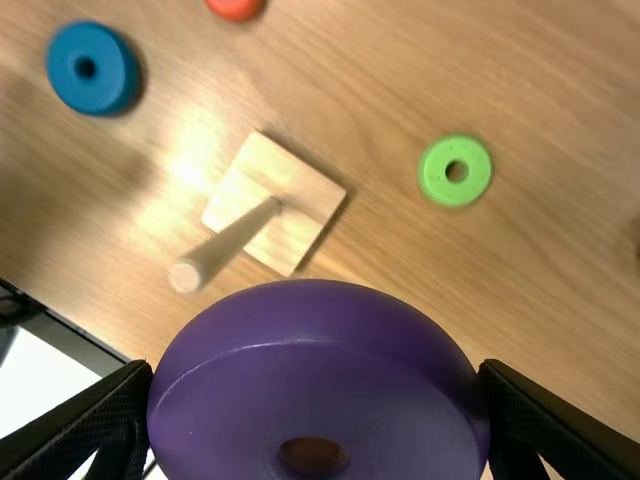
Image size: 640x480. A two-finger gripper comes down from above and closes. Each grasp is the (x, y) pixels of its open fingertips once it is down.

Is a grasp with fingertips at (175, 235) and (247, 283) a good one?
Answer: Yes

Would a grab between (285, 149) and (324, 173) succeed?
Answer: No

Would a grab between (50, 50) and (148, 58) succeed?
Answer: Yes

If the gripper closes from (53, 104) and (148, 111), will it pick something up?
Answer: No

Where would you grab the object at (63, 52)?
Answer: [[91, 128], [108, 12]]

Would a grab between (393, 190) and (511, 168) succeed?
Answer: Yes

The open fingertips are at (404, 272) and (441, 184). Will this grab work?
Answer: No

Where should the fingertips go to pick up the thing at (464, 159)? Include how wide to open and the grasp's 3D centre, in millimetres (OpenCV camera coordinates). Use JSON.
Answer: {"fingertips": [[437, 216], [463, 122]], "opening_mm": 72, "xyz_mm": [104, -54, 295]}

